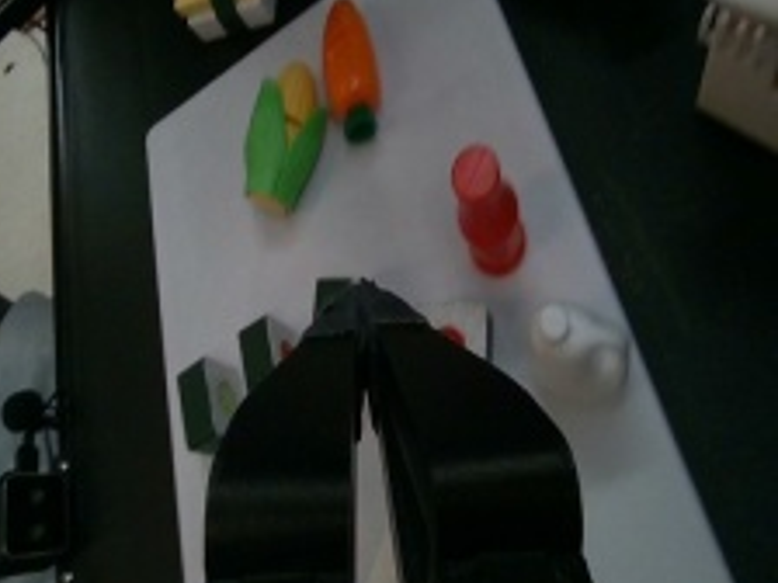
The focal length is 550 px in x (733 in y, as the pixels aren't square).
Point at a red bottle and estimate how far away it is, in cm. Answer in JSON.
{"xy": [487, 220], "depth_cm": 28.3}
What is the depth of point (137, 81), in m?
0.564
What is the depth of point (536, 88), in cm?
36.5
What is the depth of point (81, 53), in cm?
63.2
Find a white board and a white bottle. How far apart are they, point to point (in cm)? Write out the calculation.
White board: at (453, 71), depth ≈ 39.9 cm
White bottle: at (578, 355), depth ≈ 27.3 cm
Offset across the image ≈ 14.2 cm
Depth offset = 39.9 − 27.3 = 12.6 cm
Distance = √(offset across the image² + depth offset²) = √(14.2² + 12.6²) = 19.0 cm
